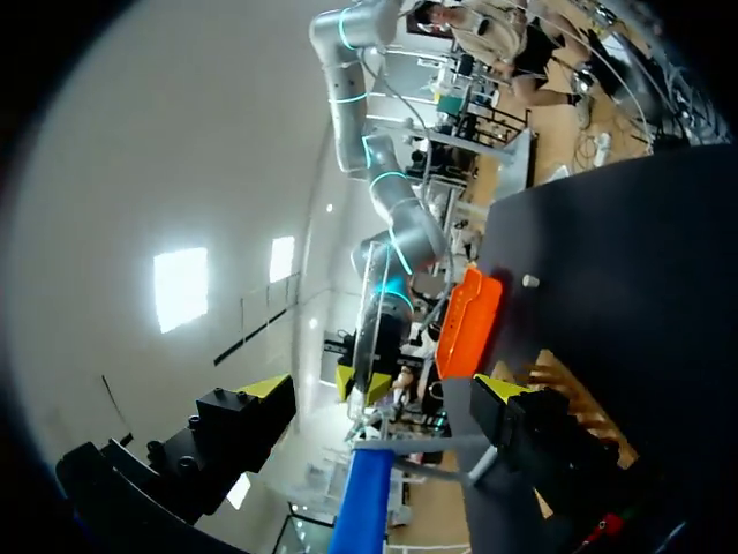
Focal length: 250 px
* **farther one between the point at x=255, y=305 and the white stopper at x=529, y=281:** the point at x=255, y=305
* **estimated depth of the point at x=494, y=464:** 0.34 m
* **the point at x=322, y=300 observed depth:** 5.35 m
